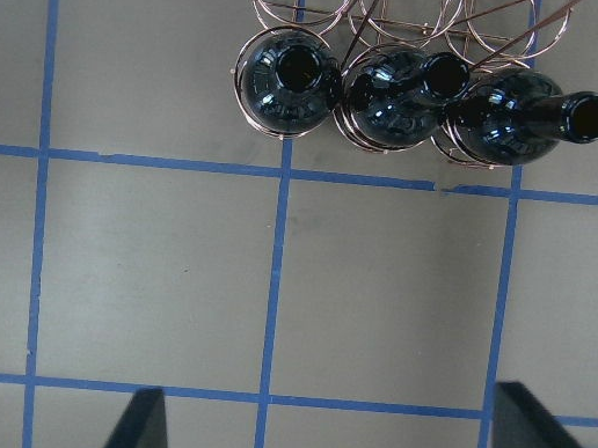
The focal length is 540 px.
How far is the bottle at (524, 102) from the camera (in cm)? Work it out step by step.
Physical size ≈ 6.6 cm
Edge pixels: (513, 69), (542, 156)
Size in the image = √((542 − 513)² + (156 − 69)²) = 92 px
Distance from the camera = focal length × physical size ÷ size in the image = 540 × 6.6 ÷ 92 = 38.7 cm
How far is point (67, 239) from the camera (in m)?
0.549
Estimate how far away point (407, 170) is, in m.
0.550
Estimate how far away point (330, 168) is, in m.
0.548
